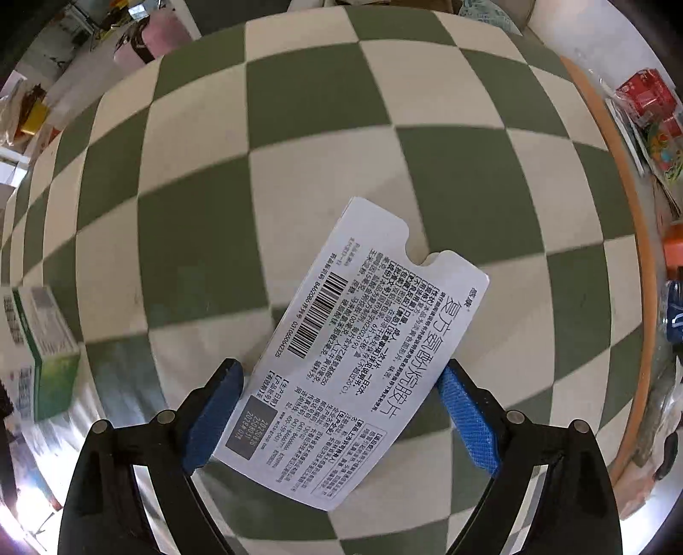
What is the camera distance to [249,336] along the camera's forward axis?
0.357 ft

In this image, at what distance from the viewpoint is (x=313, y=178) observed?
0.107m

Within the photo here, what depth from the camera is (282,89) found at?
10.7 cm

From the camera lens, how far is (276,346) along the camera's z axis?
0.103 m

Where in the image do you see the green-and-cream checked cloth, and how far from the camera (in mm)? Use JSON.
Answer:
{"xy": [316, 86], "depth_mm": 107}

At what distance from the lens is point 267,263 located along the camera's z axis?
10.8 centimetres

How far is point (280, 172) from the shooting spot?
108 millimetres

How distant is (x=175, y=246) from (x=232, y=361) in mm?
62

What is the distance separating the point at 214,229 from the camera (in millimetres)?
108

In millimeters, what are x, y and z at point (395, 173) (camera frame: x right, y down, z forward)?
(25, -52, 107)

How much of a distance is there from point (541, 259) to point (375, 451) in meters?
0.123

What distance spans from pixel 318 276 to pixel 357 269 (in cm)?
1.6

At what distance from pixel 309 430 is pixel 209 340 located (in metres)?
0.060

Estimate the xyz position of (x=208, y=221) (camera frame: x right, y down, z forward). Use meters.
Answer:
(-0.060, -0.032, 0.108)

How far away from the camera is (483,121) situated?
10.6 centimetres
